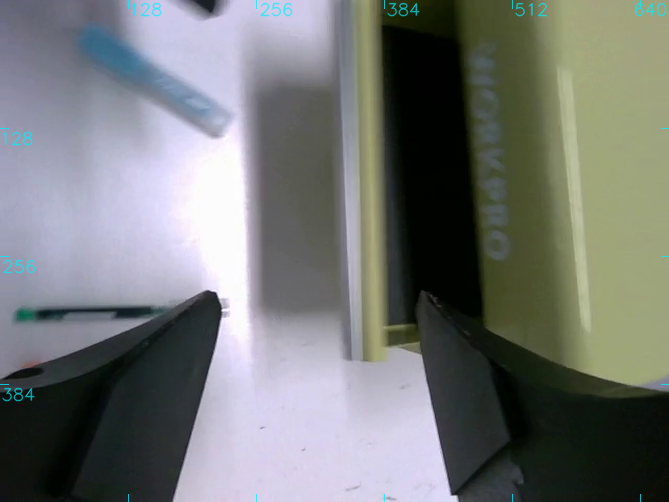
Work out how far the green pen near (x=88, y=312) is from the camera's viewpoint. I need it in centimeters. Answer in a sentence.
I'd say 29.4 centimetres.
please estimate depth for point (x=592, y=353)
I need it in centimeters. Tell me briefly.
Roughly 20.6 centimetres from the viewpoint.
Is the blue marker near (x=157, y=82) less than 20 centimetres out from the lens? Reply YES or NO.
NO.
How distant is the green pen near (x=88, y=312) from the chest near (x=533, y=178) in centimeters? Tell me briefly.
Looks like 30.6 centimetres.
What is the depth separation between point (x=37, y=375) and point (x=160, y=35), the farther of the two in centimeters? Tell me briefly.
Approximately 24.8 centimetres.
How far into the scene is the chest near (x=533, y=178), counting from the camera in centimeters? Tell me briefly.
21.8 centimetres from the camera.
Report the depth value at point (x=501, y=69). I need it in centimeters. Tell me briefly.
Roughly 23.1 centimetres.
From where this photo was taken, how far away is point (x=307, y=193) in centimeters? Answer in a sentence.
That's 36.6 centimetres.
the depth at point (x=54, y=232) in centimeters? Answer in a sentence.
That's 28.8 centimetres.
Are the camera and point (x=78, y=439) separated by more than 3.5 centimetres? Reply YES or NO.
YES.
